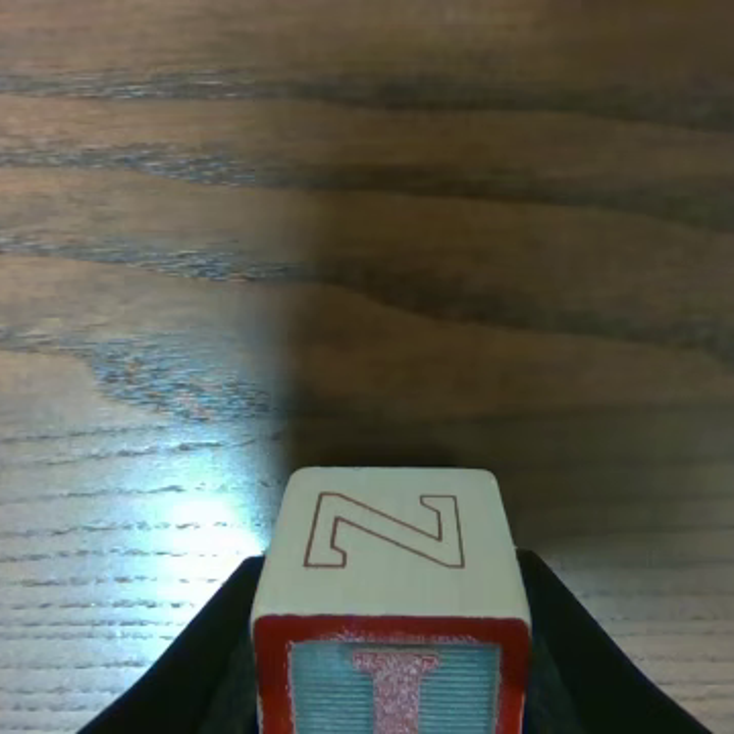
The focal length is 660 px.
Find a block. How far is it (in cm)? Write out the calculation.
Pixel: (392, 612)
Opposite edges: (255, 600), (525, 600)
Size in pixels = 525 − 255 = 270 px
Actual size ≈ 3.0 cm
Depth = focal length × actual size / size in pixels = 660 × 3.0 / 270 = 7.3 cm
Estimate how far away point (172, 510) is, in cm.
10.5
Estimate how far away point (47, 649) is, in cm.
11.2
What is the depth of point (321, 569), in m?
0.08
